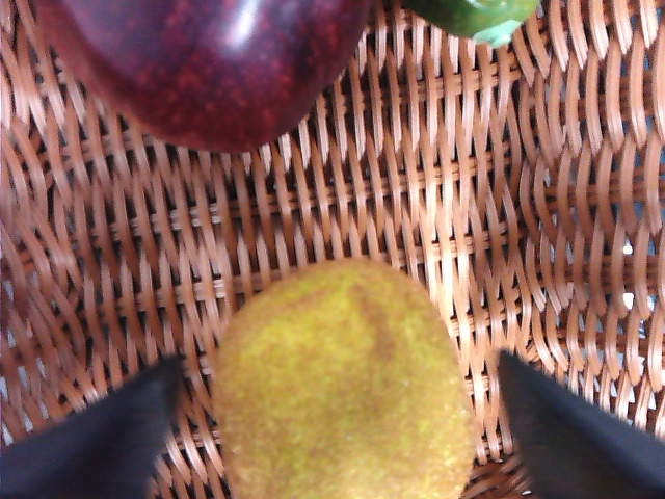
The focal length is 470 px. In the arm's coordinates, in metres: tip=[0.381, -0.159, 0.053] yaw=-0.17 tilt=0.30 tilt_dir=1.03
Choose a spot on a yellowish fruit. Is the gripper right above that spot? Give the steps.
Yellowish fruit: at (343, 386)
Where the gripper would land: (344, 363)
Gap right in the picture ≈ -0.004 m
Gap up in the picture ≈ 0.005 m (measured in the arm's xy plane; from this camera angle, the point appears below the landing spot)
Picture right, in the arm's axes = (cos(yaw), sin(yaw)) = (cos(-0.17), sin(-0.17)) = (0.986, -0.169)
Picture up, in the arm's axes = (-sin(yaw), cos(yaw)) = (0.169, 0.986)
Move = gap right × picture right + gap up × picture up = -0.004 × (0.986, -0.169) + 0.005 × (0.169, 0.986) = (-0.003, 0.006) m
Target = tip + move = (0.381, -0.159) + (-0.003, 0.006) = (0.378, -0.153) m
Length of the move = √((-0.003)² + 0.006²) = 0.007 m
Lined up (within 0.02 m)? 0.007 < 0.02, so yes
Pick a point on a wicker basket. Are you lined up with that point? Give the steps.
Wicker basket: at (468, 208)
Where the gripper would land: (344, 363)
Gap right in the picture ≈ 0.039 m
Gap up in the picture ≈ 0.040 m
Picture right, in the arm's axes = (cos(yaw), sin(yaw)) = (cos(-0.17), sin(-0.17)) = (0.986, -0.169)
Picture up, in the arm's axes = (-sin(yaw), cos(yaw)) = (0.169, 0.986)
Move = gap right × picture right + gap up × picture up = 0.039 × (0.986, -0.169) + 0.040 × (0.169, 0.986) = (0.045, 0.033) m
Target = tip + move = (0.381, -0.159) + (0.045, 0.033) = (0.426, -0.126) m
Length of the move = √(0.045² + 0.033²) = 0.056 m
Lined up (within 0.02 m)? 0.056 ≥ 0.02, so no
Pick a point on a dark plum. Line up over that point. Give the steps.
Dark plum: at (209, 62)
Where the gripper would land: (344, 363)
Gap right in the picture ≈ -0.026 m
Gap up in the picture ≈ 0.063 m
Picture right, in the arm's axes = (cos(yaw), sin(yaw)) = (cos(-0.17), sin(-0.17)) = (0.986, -0.169)
Picture up, in the arm's axes = (-sin(yaw), cos(yaw)) = (0.169, 0.986)
Move = gap right × picture right + gap up × picture up = -0.026 × (0.986, -0.169) + 0.063 × (0.169, 0.986) = (-0.015, 0.067) m
Target = tip + move = (0.381, -0.159) + (-0.015, 0.067) = (0.366, -0.092) m
Length of the move = √((-0.015)² + 0.067²) = 0.069 m
Lined up to begin with (within 0.02 m)? 0.069 ≥ 0.02, so no
